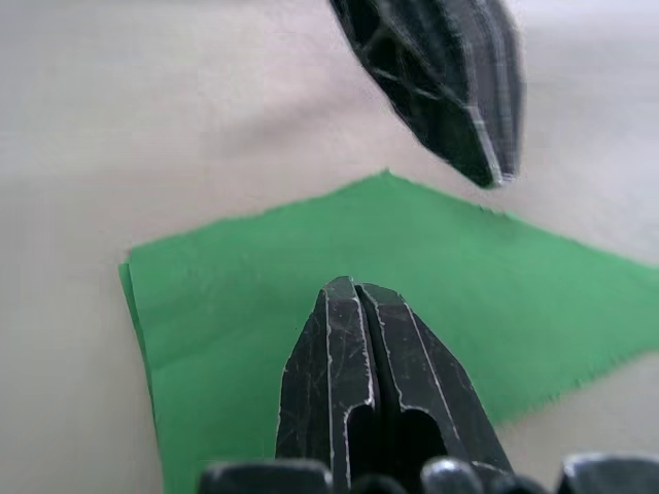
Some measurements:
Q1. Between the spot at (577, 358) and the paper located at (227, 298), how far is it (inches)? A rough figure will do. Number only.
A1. 4

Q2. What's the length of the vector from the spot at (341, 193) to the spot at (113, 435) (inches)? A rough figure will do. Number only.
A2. 3

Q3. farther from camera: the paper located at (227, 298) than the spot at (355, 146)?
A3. no

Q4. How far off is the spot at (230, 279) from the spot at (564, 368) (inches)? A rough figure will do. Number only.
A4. 3

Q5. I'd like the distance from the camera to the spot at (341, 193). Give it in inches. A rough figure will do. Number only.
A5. 5

